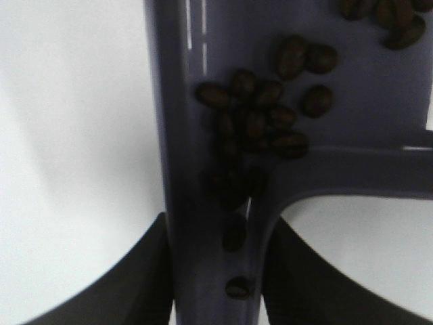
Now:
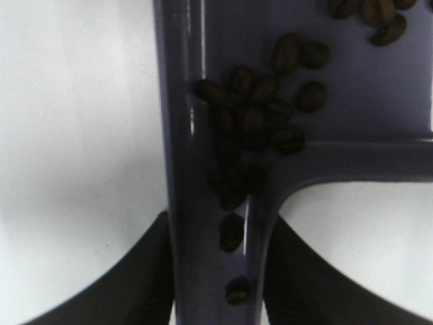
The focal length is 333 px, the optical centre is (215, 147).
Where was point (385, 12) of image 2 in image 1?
moved
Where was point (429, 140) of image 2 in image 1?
out of view
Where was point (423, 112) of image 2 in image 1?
out of view
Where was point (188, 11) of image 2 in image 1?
moved
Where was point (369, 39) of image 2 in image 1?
moved
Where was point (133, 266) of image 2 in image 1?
on the gripper
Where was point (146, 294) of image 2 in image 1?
on the gripper
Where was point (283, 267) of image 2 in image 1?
on the gripper
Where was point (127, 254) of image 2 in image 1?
on the gripper
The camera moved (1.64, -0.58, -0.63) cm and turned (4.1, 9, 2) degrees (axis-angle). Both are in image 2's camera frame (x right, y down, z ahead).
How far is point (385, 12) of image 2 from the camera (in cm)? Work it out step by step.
Same point in image 1: it moved, so can't triangulate
Depth by eye ≈ 10.7 cm
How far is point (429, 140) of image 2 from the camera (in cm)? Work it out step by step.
Same point in image 1: out of view, so can't triangulate
Depth by eye ≈ 12.4 cm
